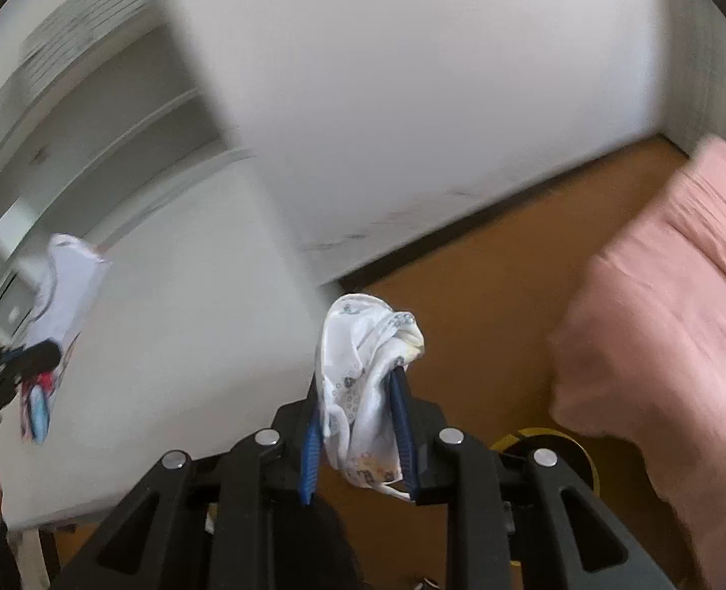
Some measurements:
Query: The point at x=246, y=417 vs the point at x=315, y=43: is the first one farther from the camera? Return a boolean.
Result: false
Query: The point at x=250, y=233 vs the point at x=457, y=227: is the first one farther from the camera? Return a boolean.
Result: false
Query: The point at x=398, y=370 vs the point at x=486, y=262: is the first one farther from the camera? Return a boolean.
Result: false
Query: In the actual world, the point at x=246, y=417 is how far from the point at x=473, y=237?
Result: 1.07 meters
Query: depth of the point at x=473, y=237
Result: 1.07 meters
